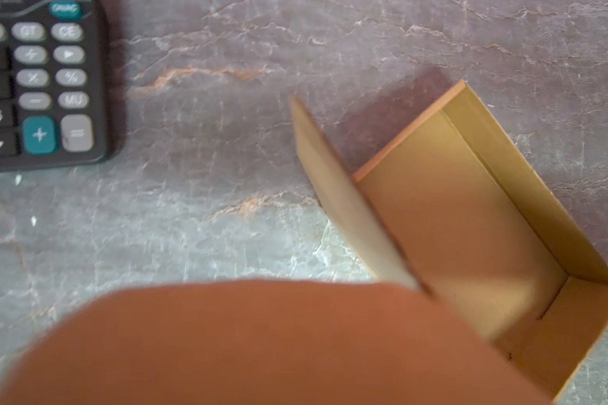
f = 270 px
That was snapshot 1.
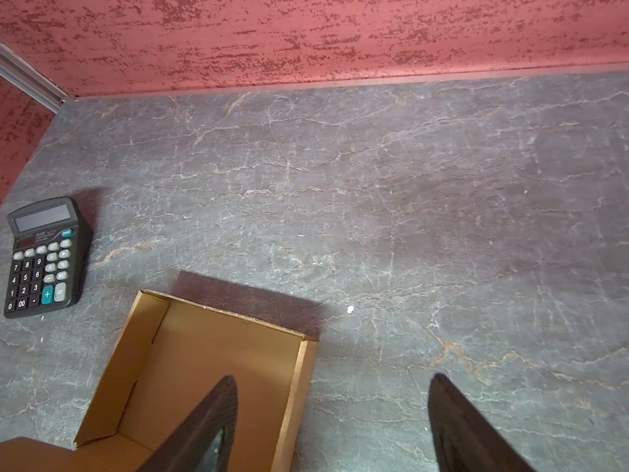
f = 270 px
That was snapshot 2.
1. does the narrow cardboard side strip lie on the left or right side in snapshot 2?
left
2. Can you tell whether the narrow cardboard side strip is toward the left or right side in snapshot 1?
right
